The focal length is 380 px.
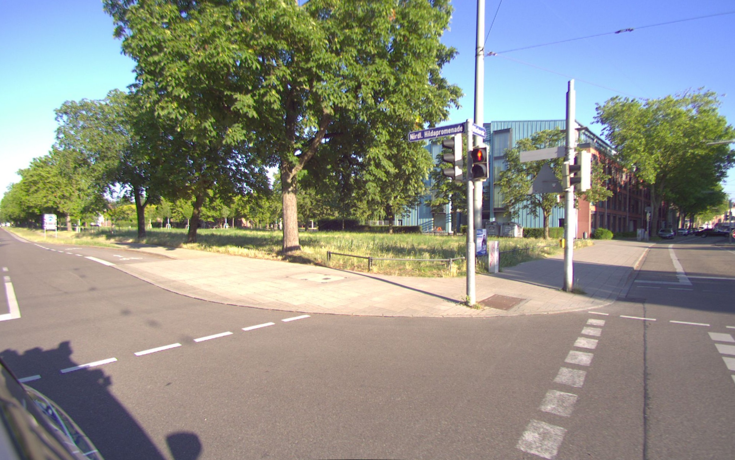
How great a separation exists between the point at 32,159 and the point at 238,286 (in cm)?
6421

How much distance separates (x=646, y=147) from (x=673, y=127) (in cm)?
333

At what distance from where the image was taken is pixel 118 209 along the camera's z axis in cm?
3650

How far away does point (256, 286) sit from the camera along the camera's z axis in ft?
28.1

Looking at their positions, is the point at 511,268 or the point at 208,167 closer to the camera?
the point at 511,268

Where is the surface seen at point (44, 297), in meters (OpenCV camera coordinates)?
(-6.38, 1.34, 7.68)

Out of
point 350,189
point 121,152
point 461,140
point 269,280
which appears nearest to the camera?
point 461,140

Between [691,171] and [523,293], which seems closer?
[523,293]

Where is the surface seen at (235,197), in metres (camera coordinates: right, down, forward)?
(-6.83, -1.65, 20.63)

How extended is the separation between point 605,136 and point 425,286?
153 feet

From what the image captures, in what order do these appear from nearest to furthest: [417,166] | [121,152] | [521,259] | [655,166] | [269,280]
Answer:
[269,280] → [417,166] → [521,259] → [121,152] → [655,166]

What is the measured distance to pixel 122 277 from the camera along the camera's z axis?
1018 centimetres

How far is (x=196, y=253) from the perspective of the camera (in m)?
16.9

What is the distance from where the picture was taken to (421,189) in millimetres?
13300

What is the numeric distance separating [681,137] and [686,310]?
4412cm

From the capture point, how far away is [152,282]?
926 cm

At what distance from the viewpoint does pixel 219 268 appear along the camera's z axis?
11674mm

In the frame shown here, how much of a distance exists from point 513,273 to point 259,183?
14.3 m

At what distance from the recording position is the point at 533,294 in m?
8.01

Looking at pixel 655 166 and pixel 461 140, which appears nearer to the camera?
pixel 461 140

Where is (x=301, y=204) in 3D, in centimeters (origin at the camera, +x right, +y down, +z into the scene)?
(-808, -320, 5091)

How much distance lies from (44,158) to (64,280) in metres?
59.7

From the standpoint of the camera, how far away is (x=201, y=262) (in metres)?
13.3
